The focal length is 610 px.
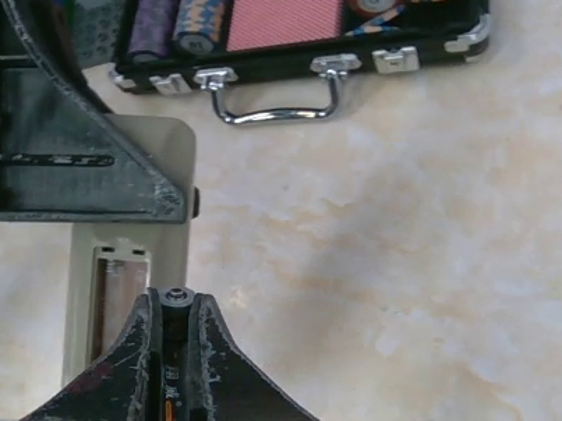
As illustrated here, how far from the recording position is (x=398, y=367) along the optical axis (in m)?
0.386

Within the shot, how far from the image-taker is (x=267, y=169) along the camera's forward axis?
1.537 feet

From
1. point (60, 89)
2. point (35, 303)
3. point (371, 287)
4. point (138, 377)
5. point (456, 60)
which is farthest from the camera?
point (35, 303)

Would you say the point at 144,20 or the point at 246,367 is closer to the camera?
the point at 246,367

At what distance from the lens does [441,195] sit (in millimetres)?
420

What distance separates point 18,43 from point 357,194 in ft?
0.888

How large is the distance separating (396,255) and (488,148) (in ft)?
0.308

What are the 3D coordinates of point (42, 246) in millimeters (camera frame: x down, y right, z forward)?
(31, -210, 508)

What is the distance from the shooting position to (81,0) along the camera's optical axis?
0.576 meters

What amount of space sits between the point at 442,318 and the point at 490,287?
3.4cm

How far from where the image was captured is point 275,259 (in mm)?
438

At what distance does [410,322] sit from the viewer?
39.4 centimetres

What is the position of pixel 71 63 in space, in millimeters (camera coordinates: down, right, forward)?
(-66, -94, 262)

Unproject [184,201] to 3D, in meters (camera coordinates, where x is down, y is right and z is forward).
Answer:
(-0.003, -0.038, 0.232)

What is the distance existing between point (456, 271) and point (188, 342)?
0.318 m

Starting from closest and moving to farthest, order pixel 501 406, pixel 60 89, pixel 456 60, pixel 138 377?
pixel 138 377 → pixel 60 89 → pixel 501 406 → pixel 456 60

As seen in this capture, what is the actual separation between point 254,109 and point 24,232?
0.235 m

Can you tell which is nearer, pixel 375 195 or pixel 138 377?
pixel 138 377

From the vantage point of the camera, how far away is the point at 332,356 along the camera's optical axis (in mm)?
400

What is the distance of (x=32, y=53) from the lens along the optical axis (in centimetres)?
21.6

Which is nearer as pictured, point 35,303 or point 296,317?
point 296,317

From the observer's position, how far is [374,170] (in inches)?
17.37

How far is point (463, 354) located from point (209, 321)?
293 millimetres
